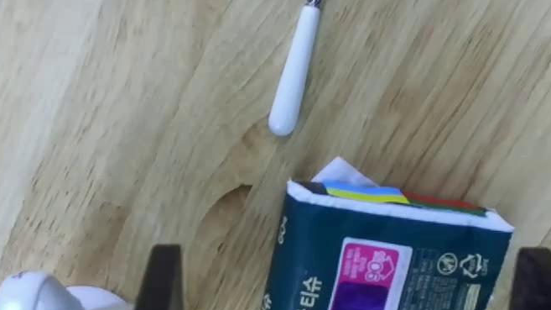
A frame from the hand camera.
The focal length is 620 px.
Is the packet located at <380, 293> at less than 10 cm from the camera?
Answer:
no
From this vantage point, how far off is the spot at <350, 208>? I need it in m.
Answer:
0.295 m
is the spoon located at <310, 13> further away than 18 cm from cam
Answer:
yes
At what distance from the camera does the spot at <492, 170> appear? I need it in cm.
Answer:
32.5 cm
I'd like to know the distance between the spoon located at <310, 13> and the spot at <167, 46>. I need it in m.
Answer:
0.069 m
